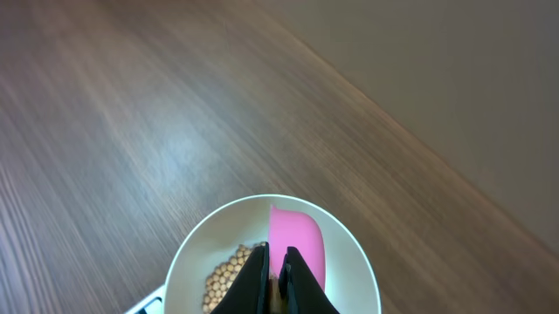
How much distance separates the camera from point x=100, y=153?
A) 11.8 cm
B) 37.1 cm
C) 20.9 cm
B
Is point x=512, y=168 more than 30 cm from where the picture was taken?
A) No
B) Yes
B
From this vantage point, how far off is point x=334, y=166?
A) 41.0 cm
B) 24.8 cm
A
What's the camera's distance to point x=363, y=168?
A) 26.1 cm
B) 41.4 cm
B
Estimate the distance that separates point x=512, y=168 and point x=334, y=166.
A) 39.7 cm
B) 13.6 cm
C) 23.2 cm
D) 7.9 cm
C
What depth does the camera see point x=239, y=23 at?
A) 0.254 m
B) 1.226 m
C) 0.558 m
C
